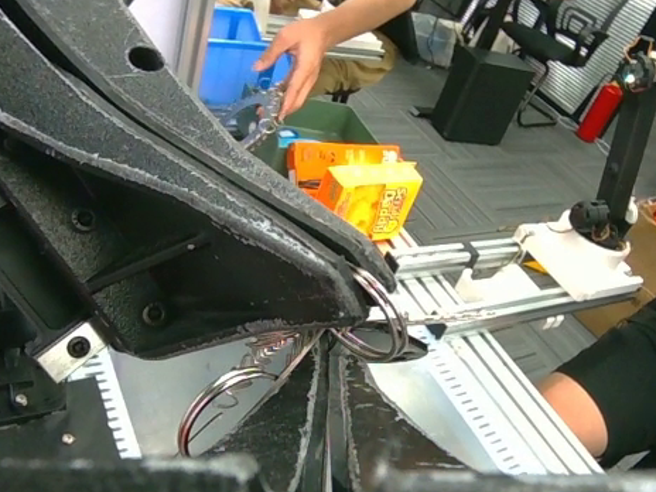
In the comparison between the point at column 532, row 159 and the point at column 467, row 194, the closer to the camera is the point at column 467, row 194.
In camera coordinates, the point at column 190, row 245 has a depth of 0.13m.
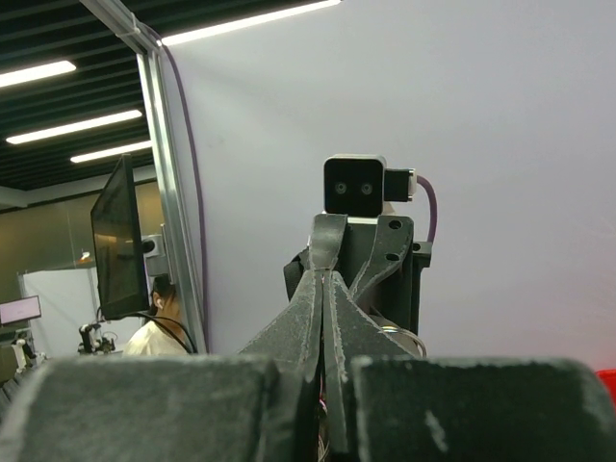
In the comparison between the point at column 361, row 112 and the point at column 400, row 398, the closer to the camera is the point at column 400, row 398.
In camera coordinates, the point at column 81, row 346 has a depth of 3.62m.
